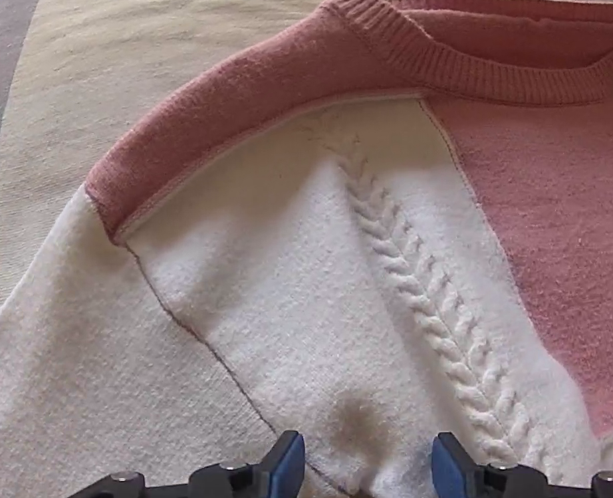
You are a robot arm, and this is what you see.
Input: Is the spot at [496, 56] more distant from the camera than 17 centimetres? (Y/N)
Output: Y
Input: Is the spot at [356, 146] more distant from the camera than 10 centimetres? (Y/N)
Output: Y
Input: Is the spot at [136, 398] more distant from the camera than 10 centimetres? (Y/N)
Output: Y
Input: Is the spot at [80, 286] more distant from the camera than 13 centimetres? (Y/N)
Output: Y
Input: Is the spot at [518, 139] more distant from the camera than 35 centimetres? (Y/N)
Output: N
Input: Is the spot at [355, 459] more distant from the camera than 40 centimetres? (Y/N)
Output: N
